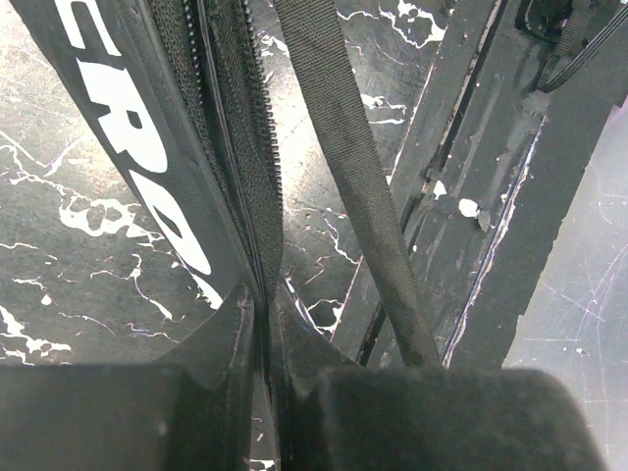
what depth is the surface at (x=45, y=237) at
About 24.5 centimetres.
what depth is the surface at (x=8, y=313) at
About 24.6 centimetres.
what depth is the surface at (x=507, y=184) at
About 34.2 centimetres.
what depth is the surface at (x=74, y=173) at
About 24.4 centimetres.
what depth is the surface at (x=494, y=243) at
About 34.8 centimetres.
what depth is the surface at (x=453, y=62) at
About 31.0 centimetres.
